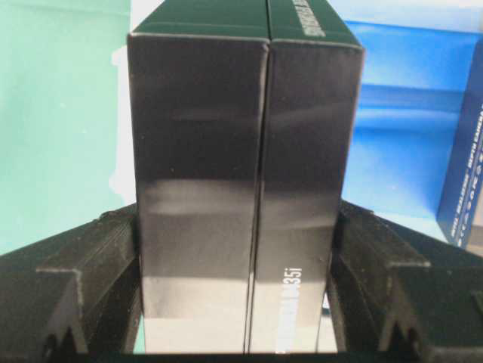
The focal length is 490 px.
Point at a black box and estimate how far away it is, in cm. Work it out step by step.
Location: (241, 190)
Edge pixels: (136, 176), (343, 176)
Apparent size = 343 - 136 = 207 px
Real size ≈ 4.8 cm
Depth = focal length · real size / apparent size = 490 · 4.8 / 207 = 11.4 cm
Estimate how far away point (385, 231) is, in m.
0.11
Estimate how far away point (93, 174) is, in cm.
49.1
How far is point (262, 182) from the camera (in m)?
0.12
